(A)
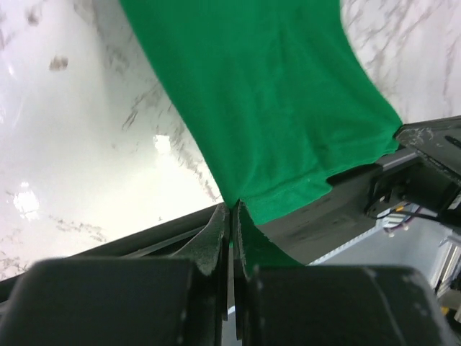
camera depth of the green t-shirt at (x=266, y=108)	254 millimeters
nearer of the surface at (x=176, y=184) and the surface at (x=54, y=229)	The surface at (x=54, y=229)
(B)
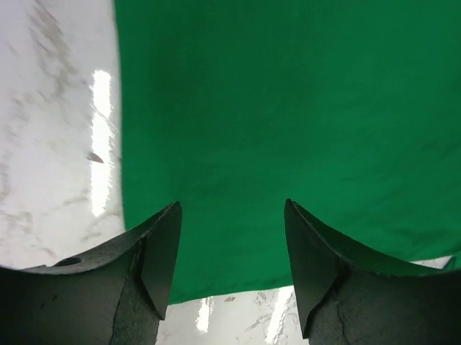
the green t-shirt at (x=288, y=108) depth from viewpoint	224 millimeters
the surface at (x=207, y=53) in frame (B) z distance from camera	195 millimeters
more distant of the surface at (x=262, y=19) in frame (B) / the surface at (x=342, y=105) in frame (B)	The surface at (x=342, y=105) in frame (B)
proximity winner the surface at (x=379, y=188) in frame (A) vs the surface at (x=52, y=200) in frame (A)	The surface at (x=52, y=200) in frame (A)
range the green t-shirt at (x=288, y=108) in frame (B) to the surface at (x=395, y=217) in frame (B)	178 millimeters
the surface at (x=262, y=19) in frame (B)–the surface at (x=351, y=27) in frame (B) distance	71 millimeters
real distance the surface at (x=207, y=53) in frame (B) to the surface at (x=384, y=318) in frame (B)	185 millimeters
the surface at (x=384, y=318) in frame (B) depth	56 millimeters
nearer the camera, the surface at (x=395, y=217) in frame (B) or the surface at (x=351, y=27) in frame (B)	The surface at (x=351, y=27) in frame (B)
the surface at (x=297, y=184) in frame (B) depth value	252 millimeters
